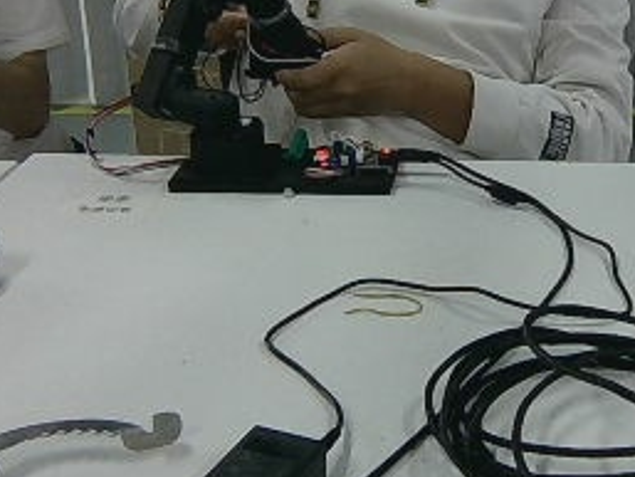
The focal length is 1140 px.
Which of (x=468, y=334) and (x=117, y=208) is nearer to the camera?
(x=468, y=334)

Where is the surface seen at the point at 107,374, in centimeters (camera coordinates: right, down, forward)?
(-13.2, 8.6, 77.6)

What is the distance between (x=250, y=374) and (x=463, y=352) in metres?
0.138

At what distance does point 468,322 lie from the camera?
800 mm

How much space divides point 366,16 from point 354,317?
56.0 cm

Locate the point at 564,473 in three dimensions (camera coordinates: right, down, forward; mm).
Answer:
(137, 132, 638)

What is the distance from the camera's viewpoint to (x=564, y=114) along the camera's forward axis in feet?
4.033

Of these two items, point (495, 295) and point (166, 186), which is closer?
point (495, 295)

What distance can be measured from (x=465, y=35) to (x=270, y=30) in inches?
9.46

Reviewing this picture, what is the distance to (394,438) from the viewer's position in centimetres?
68.7

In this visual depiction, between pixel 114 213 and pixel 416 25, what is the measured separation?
1.449 feet

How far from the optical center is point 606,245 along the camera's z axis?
0.886 m

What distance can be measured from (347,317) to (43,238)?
0.949 ft

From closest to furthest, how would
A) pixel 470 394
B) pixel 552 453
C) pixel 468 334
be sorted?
pixel 552 453, pixel 470 394, pixel 468 334

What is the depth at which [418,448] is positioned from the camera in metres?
0.675

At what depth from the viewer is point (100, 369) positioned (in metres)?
0.780

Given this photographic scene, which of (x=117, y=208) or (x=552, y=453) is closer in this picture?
(x=552, y=453)

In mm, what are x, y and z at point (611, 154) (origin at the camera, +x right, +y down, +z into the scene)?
(341, -96, 1300)

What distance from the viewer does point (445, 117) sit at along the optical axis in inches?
47.83

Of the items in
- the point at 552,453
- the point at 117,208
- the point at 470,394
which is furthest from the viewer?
the point at 117,208

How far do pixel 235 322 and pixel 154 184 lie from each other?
0.274 meters

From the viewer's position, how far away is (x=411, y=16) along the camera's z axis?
1270mm

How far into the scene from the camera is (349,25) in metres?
1.290
